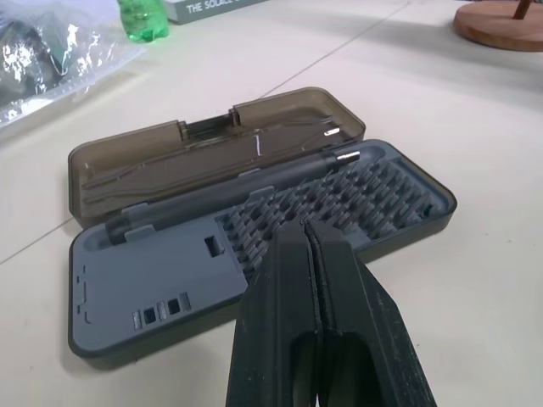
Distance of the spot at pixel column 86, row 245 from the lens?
18.4 cm
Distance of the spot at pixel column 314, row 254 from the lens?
7.4 cm
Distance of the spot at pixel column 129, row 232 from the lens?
18.2 cm
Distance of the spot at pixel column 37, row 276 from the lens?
18.6 cm
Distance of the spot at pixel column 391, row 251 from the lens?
18.2 cm
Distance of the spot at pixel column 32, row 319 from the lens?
16.6 cm
